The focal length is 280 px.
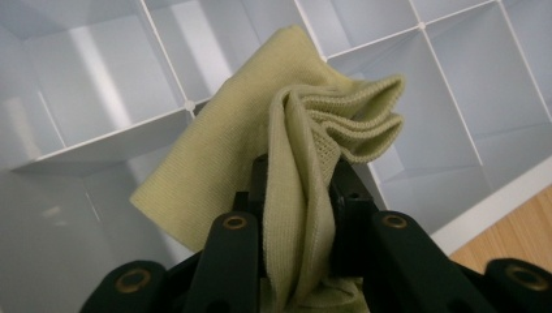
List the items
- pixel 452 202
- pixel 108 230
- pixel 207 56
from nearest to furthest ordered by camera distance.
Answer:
pixel 452 202 → pixel 108 230 → pixel 207 56

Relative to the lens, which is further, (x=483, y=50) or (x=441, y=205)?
(x=483, y=50)

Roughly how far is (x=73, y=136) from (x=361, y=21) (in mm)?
171

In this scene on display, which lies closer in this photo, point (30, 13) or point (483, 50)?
point (30, 13)

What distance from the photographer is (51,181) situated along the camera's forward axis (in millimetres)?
110

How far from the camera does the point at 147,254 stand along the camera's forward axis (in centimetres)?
14.0

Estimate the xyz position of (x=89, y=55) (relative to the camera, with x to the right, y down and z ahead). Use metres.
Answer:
(-0.095, -0.051, 0.143)

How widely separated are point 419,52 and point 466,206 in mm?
80

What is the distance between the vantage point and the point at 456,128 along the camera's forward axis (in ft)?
0.465

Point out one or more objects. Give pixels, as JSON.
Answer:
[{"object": "bunched yellow-green cloth", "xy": [287, 142]}]

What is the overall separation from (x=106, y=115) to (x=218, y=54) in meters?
0.068

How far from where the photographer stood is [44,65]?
5.43 inches

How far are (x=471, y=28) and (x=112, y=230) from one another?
228 mm

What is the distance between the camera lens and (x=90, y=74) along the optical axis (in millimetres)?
143

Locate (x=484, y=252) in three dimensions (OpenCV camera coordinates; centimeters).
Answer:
(15.2, 6.9, 20.3)

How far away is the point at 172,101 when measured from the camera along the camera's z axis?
151 mm

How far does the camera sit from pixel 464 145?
0.464 feet

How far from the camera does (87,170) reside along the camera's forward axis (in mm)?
128
